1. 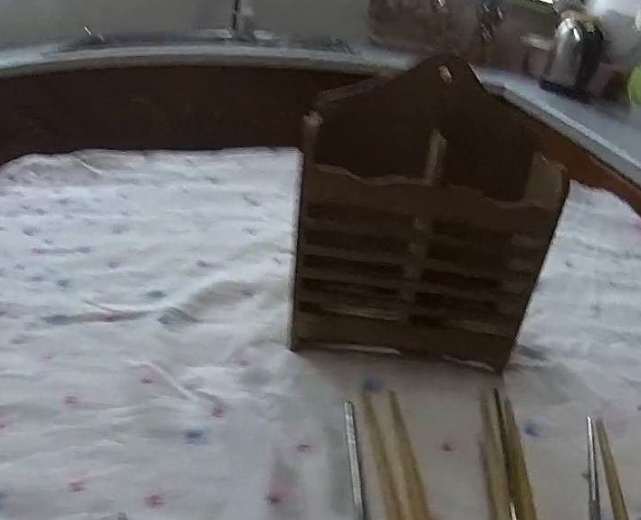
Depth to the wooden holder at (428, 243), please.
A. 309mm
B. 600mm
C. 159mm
A
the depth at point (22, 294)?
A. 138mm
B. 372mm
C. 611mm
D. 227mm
B
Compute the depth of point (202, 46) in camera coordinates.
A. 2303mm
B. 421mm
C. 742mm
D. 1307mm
D
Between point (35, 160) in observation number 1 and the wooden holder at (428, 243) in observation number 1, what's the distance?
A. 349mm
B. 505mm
B
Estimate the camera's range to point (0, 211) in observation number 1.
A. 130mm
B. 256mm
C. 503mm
C
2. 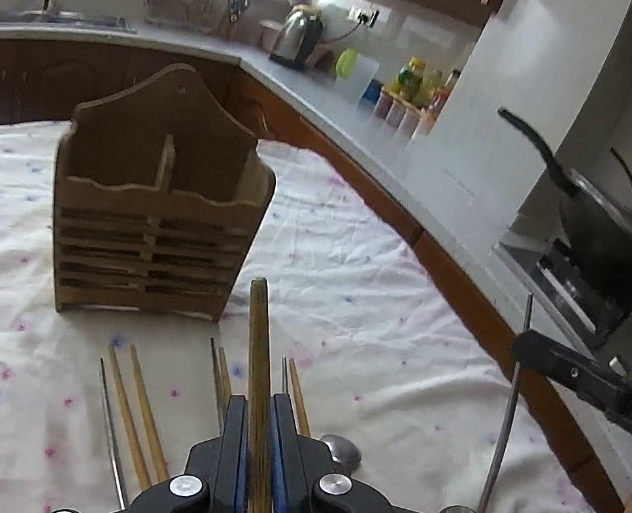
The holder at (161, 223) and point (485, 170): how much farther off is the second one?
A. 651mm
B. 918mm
A
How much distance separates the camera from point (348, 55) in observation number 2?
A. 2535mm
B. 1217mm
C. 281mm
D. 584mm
B
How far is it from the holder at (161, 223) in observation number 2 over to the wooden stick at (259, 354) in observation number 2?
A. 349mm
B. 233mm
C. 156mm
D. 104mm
C
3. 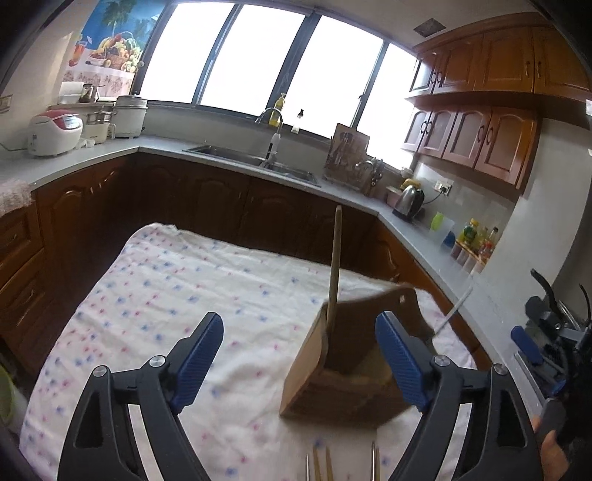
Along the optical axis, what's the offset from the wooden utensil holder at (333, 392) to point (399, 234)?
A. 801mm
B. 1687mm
A
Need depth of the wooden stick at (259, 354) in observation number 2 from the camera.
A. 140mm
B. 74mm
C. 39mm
A
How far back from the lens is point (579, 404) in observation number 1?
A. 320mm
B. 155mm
A
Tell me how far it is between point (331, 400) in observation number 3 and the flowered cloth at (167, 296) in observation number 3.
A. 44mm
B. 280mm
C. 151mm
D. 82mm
B
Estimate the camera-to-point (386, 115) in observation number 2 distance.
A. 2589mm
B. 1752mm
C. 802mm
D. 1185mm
D
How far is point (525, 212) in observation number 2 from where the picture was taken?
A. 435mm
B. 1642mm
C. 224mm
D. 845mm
D
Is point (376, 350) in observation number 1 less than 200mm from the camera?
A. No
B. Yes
A
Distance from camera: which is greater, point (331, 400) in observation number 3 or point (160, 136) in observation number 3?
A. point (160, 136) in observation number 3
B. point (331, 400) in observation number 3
A
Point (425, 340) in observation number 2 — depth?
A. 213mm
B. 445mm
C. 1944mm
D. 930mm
B
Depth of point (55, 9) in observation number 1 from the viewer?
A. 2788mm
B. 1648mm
B
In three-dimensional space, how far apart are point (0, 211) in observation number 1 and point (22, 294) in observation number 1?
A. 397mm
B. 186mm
B
